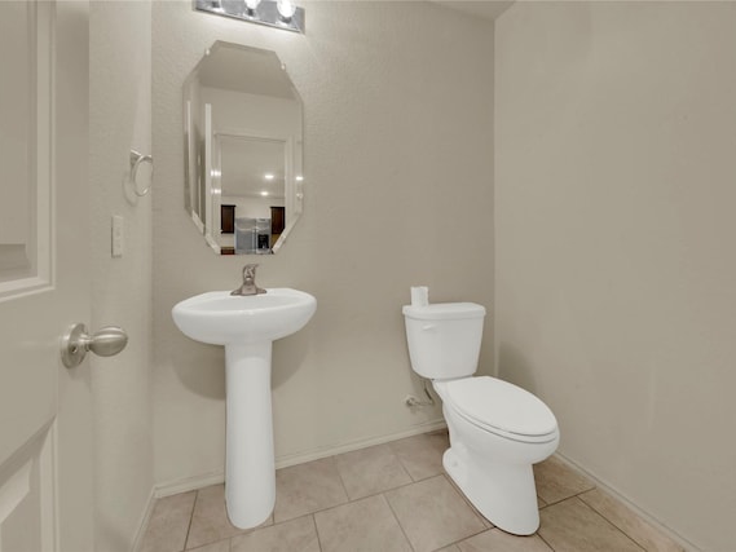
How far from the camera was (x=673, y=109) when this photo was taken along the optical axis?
118 cm

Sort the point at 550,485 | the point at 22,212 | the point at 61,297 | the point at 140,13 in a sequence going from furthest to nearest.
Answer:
the point at 550,485 > the point at 140,13 > the point at 61,297 > the point at 22,212

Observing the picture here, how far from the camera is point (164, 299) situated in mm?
1404

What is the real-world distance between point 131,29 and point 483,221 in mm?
1769

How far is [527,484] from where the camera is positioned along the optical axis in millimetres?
1230

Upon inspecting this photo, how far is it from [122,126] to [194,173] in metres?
0.38

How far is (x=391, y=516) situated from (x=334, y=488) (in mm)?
285

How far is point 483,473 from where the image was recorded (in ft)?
4.28

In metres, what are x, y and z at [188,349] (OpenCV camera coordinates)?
(-0.77, 0.32, 1.44)

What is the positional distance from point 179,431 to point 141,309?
58cm

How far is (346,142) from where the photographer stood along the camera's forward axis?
5.41 ft

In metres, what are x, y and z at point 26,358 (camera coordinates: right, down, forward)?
(-0.37, 0.09, 0.36)

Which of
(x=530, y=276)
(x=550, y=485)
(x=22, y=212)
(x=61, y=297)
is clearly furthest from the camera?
(x=530, y=276)

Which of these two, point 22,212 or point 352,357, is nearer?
point 22,212

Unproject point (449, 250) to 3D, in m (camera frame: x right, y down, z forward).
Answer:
(0.46, -0.14, 1.87)

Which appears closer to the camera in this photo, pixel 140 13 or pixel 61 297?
pixel 61 297

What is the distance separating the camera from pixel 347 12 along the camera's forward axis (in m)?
1.63

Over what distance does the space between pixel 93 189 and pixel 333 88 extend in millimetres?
1160

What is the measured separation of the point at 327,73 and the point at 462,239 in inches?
43.4

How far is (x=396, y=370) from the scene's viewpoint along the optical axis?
5.91 ft

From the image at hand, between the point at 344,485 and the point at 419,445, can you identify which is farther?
the point at 419,445

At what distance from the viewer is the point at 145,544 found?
46.6 inches

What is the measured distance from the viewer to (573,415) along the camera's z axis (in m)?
1.54
